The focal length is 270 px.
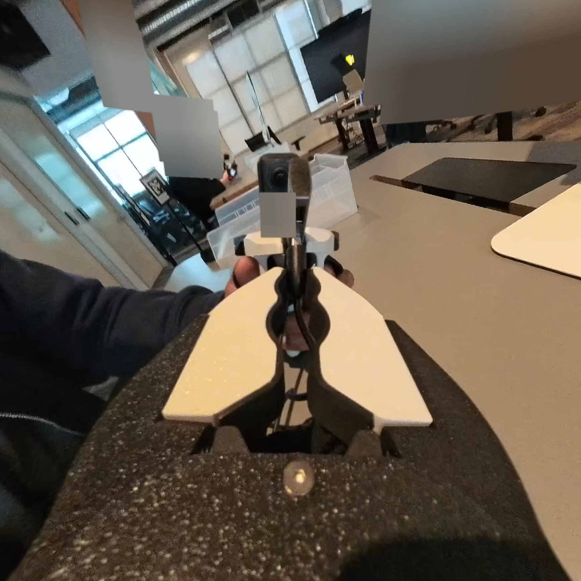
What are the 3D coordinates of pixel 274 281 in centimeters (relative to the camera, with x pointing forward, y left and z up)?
(11.5, 0.7, 0.4)

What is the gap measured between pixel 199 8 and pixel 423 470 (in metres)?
5.96

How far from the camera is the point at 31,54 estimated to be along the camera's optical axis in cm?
306.9

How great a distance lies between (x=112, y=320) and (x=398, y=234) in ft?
1.36

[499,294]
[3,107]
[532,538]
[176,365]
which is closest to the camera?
[532,538]

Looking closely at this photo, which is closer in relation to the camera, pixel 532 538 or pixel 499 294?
pixel 532 538

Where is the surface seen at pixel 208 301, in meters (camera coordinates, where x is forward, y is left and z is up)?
(0.330, 0.101, -0.013)

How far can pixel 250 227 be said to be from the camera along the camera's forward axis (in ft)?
1.60

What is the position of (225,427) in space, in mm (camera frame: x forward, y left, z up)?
(61, 15, -31)

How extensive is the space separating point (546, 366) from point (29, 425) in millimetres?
483

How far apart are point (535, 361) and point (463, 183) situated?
0.34m

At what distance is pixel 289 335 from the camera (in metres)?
0.24

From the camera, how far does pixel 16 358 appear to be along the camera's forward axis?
1.035ft

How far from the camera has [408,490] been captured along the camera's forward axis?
0.05 m

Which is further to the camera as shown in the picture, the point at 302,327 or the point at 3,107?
the point at 3,107

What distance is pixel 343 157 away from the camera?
0.47 meters

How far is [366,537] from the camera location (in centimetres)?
4.3

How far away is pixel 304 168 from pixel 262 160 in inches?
5.87

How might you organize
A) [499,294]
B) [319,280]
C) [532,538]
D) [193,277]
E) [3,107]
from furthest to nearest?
[3,107] → [193,277] → [499,294] → [319,280] → [532,538]

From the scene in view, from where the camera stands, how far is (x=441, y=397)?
69mm

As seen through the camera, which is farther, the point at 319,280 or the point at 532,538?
the point at 319,280

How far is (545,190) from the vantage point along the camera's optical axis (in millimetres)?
313
